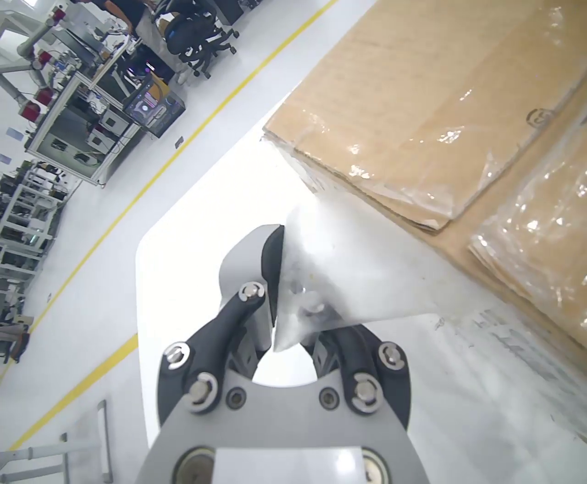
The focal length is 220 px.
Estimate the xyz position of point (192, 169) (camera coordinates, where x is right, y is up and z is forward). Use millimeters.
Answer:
(-763, 604, 1762)

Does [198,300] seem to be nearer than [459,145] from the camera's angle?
No

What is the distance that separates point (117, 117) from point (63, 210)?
254.8 centimetres

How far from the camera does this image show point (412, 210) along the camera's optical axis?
76mm

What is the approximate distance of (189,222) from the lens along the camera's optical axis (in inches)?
17.42

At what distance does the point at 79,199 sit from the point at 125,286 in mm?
2763

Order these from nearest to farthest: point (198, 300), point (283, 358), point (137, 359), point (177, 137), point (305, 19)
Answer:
point (283, 358), point (198, 300), point (137, 359), point (305, 19), point (177, 137)

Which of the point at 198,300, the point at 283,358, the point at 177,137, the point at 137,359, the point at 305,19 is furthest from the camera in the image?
the point at 177,137

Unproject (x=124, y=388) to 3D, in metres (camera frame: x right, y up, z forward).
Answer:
(-1.019, -0.913, 1.306)

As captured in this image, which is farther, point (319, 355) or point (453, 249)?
point (319, 355)

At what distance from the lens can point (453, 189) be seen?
7.0 cm

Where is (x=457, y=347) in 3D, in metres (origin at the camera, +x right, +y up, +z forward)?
(0.145, -0.087, 0.177)

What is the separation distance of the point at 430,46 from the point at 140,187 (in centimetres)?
265.0

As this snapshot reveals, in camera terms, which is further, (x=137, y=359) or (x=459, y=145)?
(x=137, y=359)

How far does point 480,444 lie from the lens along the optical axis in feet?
0.482

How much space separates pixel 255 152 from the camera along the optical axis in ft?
1.337

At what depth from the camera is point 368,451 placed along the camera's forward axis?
0.174 feet

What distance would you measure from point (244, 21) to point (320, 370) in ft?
11.554

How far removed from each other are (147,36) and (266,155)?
2980 mm

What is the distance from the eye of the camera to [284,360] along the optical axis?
0.822ft

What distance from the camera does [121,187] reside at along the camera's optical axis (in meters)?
2.464

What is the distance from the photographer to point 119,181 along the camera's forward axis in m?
2.558

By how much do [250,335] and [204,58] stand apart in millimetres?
3063
